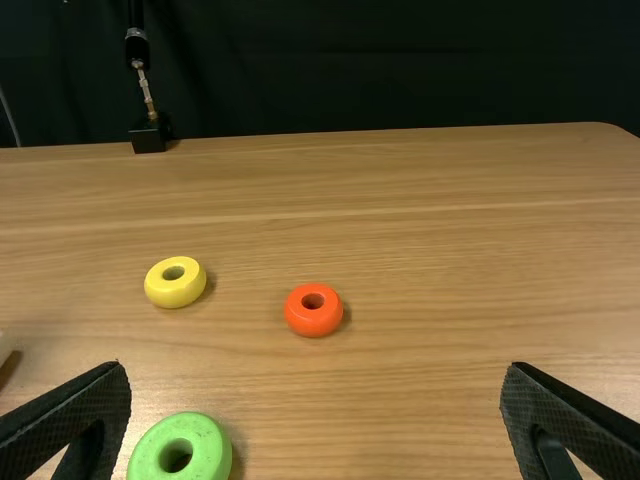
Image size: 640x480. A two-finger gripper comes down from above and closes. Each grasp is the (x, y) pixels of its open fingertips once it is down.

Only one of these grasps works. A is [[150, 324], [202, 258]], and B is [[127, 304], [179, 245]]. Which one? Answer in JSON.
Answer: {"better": "A", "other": "slips"}

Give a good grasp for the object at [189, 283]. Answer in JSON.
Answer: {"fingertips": [[135, 303], [218, 274]]}

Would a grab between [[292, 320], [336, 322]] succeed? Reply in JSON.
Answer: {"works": false, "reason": "too_narrow"}

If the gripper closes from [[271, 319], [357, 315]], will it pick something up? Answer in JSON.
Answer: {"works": true}

